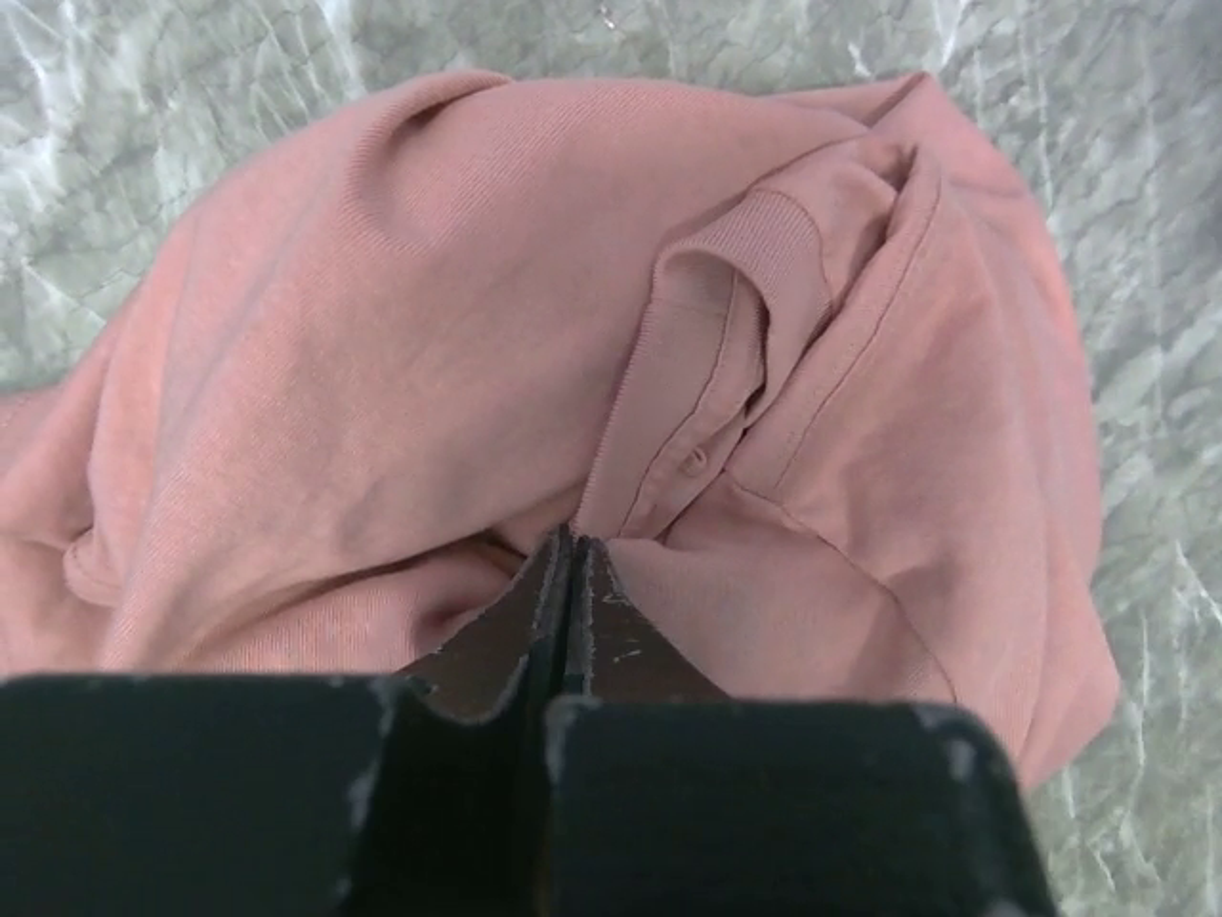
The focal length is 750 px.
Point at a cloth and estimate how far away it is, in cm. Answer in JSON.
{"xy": [753, 339], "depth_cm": 15.7}
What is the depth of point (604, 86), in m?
0.136
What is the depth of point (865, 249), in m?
0.163
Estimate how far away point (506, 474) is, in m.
0.147
